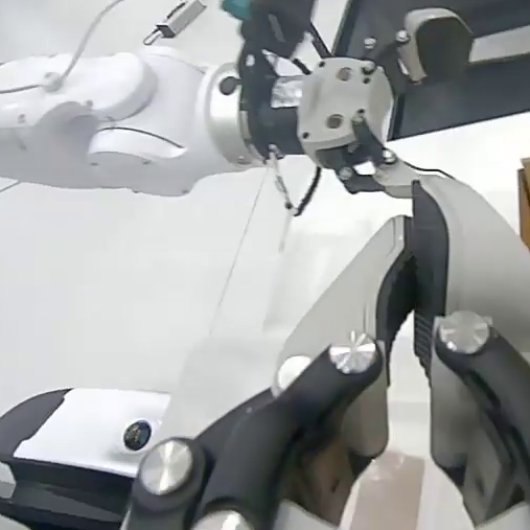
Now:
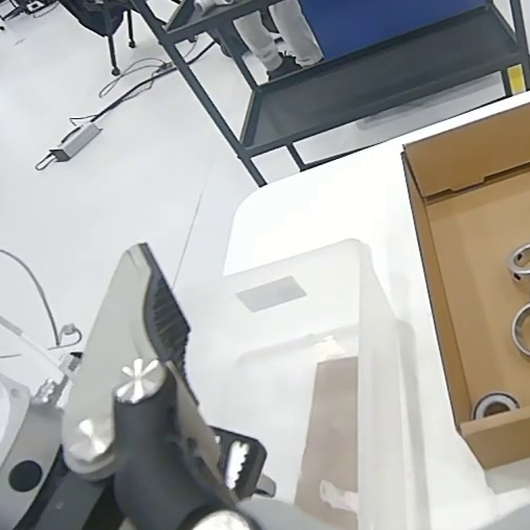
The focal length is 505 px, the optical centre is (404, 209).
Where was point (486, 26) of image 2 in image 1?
out of view
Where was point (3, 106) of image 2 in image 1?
out of view
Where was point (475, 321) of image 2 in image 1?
out of view
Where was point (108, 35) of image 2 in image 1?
out of view
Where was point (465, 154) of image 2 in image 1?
out of view
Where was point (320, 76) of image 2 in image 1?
out of view
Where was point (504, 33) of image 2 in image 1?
out of view
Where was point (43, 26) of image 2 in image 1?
out of view
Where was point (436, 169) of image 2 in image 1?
out of view
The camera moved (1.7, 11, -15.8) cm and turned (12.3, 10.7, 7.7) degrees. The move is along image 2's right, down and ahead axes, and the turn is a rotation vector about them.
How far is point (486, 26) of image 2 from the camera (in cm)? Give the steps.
In image 1: out of view, so can't triangulate
Estimated depth: about 148.4 cm
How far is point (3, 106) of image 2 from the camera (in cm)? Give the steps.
In image 1: out of view, so can't triangulate
Estimated depth: about 370.5 cm
